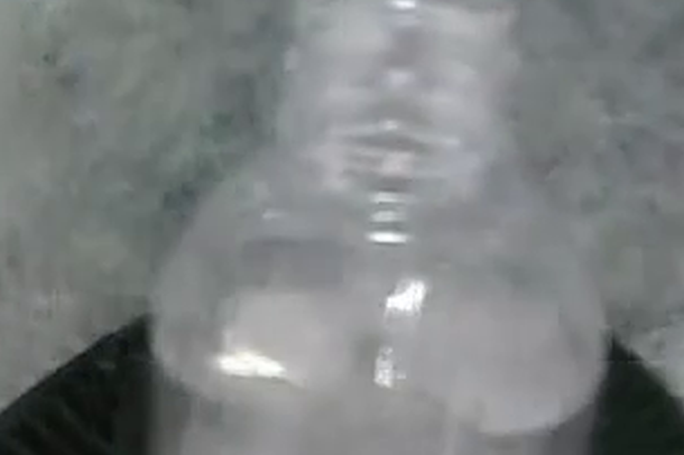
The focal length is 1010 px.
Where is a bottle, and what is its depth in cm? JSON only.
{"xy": [377, 328], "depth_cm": 11.1}
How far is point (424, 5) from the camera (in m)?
0.10
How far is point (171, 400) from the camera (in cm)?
11.6
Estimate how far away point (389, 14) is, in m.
0.10
